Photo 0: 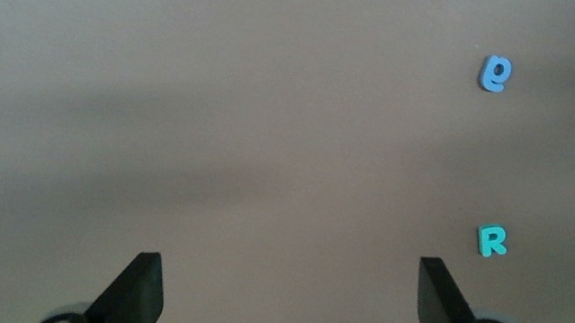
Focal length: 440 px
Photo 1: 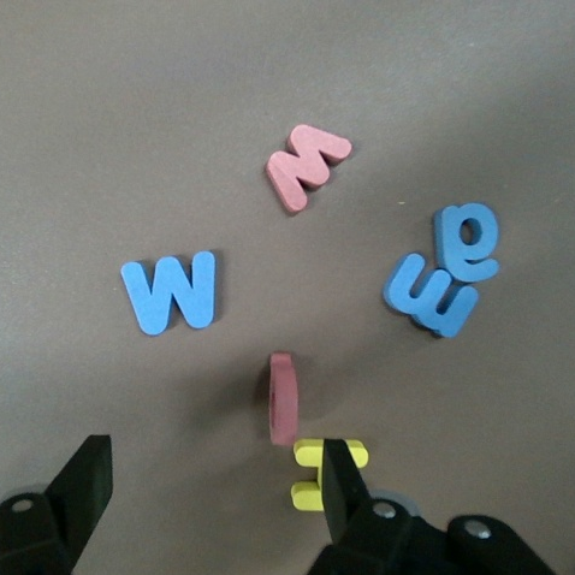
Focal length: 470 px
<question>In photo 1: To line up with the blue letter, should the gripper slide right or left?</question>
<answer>Left</answer>
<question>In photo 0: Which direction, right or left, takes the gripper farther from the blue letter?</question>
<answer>Left</answer>
